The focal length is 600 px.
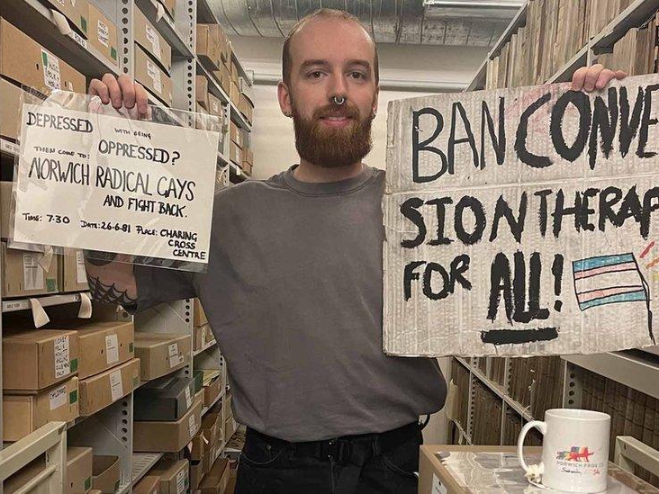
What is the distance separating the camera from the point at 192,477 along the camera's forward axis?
262 cm

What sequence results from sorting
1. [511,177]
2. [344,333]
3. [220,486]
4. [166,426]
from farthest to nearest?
[220,486]
[166,426]
[344,333]
[511,177]

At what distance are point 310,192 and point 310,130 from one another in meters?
0.11

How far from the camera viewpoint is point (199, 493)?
8.95 ft

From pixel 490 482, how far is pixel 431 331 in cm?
22

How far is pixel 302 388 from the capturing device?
103 centimetres

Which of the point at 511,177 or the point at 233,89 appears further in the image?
the point at 233,89

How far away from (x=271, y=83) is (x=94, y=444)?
2.64 m

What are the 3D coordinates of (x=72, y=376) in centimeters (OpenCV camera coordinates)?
(-62, 32, 149)

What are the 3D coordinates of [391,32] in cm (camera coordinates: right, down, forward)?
(34, -118, 327)

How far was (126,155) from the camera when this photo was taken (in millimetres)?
921

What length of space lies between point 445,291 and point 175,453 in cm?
188

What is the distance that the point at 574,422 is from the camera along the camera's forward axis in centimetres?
69

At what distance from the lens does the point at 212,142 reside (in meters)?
0.95

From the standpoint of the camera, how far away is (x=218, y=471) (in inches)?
117

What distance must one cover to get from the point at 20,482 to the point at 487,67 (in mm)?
2667

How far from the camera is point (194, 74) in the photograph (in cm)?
255

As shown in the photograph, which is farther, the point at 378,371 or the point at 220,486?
the point at 220,486

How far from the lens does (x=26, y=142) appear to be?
0.88m

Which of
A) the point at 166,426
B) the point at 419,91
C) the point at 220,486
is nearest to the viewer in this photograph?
the point at 166,426

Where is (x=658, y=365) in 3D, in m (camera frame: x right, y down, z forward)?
(0.74, 0.27, 1.29)

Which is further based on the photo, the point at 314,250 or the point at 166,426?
the point at 166,426

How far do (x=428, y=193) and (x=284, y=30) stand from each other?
2.72 meters
